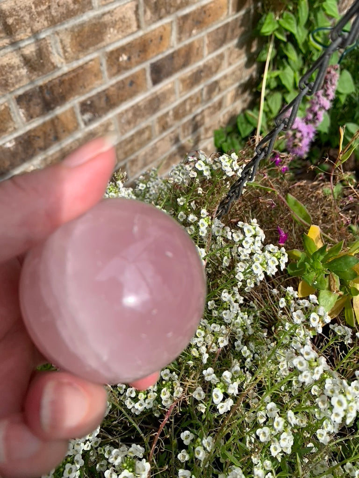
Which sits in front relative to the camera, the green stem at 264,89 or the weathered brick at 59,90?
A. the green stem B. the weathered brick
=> B
